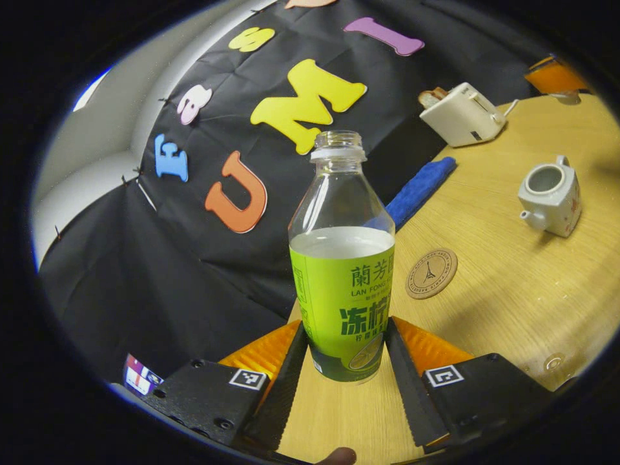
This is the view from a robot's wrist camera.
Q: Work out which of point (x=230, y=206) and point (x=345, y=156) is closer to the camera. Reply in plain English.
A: Point (x=345, y=156) is nearer the lens.
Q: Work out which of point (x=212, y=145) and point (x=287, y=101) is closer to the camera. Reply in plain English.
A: Point (x=287, y=101) is nearer the lens.
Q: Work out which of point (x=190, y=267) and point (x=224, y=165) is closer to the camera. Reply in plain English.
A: Point (x=224, y=165) is nearer the lens.
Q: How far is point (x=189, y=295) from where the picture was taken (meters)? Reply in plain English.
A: It's about 0.762 m away.
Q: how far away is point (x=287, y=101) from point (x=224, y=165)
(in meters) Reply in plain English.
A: My estimate is 0.362 m.
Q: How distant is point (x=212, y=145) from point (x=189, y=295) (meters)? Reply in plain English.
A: Approximately 0.717 m.
